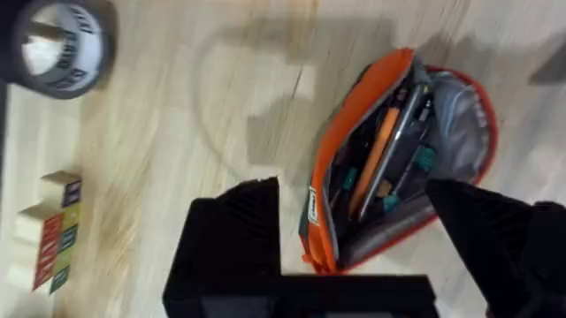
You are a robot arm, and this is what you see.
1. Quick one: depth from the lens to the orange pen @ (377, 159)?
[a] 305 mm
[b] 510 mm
a
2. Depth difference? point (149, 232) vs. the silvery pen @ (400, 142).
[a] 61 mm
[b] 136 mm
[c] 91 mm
c
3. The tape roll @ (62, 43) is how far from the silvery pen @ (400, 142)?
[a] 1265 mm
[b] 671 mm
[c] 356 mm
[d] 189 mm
c
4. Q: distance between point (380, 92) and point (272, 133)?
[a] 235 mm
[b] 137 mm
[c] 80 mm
b
